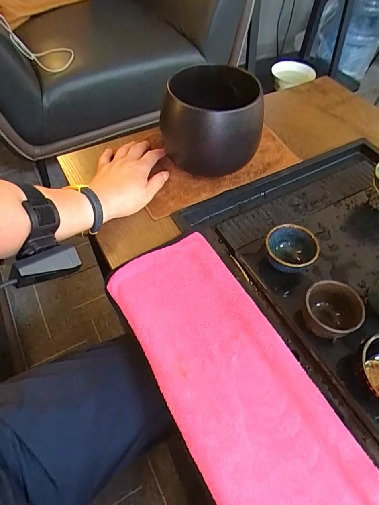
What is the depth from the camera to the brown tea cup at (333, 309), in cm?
35.8
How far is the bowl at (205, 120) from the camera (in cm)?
48.0
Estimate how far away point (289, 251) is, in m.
0.385
